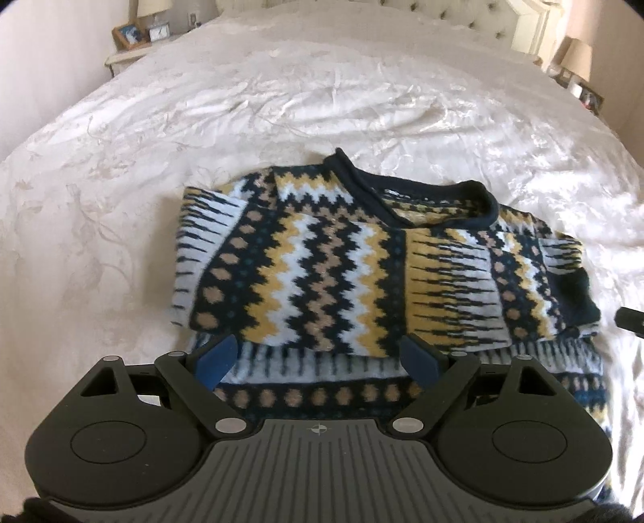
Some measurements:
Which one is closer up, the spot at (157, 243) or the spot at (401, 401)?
the spot at (401, 401)
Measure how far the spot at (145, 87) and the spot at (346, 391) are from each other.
about 25.4 inches
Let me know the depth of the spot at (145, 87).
about 17.9 inches
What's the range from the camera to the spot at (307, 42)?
about 26.7 inches
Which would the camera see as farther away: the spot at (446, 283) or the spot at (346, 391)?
the spot at (446, 283)
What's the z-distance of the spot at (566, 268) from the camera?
about 9.9 inches
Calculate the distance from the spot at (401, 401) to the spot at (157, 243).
about 9.2 inches
